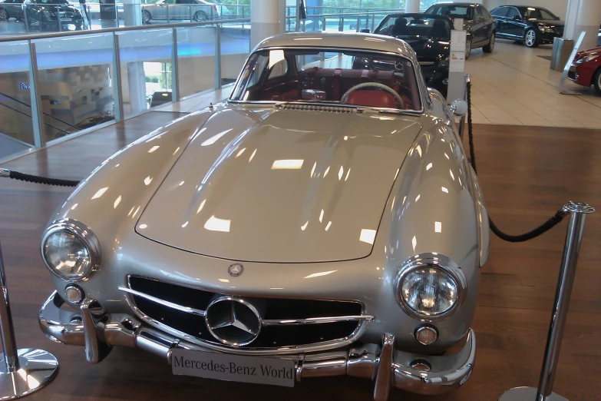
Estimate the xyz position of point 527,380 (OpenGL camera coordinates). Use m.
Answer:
(1.03, -0.81, -2.56)

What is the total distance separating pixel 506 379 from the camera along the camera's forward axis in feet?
8.39

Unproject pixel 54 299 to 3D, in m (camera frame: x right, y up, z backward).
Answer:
(-1.02, -0.41, -2.35)

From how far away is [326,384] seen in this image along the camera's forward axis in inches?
98.3

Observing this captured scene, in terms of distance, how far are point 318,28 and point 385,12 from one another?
7272mm

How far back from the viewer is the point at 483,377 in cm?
257

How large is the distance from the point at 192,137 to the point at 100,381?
1.25 m

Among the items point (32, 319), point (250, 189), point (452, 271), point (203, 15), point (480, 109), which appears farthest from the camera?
point (203, 15)

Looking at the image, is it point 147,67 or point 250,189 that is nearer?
point 250,189

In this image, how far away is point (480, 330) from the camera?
115 inches

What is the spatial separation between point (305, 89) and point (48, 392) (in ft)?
7.59

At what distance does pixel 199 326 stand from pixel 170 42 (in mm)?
7929

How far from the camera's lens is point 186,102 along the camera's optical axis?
915cm

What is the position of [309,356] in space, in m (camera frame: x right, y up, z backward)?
(0.03, -0.55, -2.01)

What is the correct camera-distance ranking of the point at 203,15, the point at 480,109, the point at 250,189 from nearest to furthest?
the point at 250,189, the point at 480,109, the point at 203,15

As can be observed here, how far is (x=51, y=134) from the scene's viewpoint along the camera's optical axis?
717 centimetres

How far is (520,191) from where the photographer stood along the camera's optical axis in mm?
5094

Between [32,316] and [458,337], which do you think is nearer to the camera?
[458,337]

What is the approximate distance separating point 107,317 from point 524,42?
21019mm

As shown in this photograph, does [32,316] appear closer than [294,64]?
Yes

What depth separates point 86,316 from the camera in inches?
82.4

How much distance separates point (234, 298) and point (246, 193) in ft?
1.84

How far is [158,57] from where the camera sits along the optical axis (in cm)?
964
